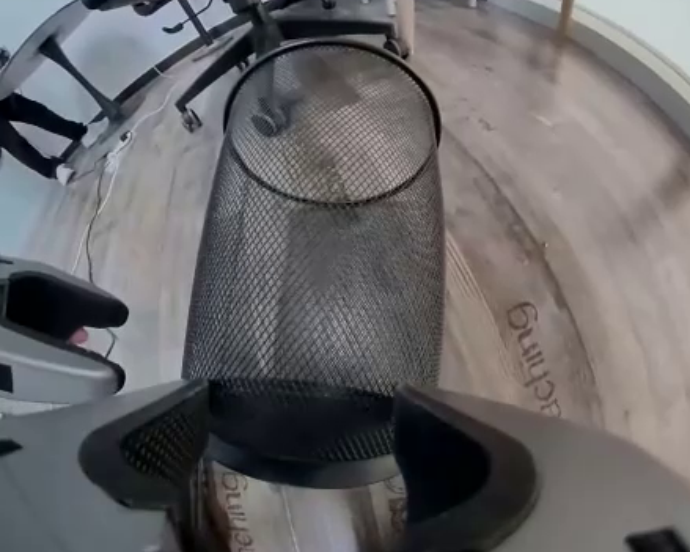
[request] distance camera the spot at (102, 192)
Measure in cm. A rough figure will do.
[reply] About 58 cm.
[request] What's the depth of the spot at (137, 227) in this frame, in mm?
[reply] About 446 mm.
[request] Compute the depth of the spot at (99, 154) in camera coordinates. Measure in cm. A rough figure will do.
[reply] I'd estimate 77 cm.
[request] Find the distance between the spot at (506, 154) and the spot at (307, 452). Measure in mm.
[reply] About 469 mm, straight-line.
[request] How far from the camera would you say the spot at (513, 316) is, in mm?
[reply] Approximately 264 mm.
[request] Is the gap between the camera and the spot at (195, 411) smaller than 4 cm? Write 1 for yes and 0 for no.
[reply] 0
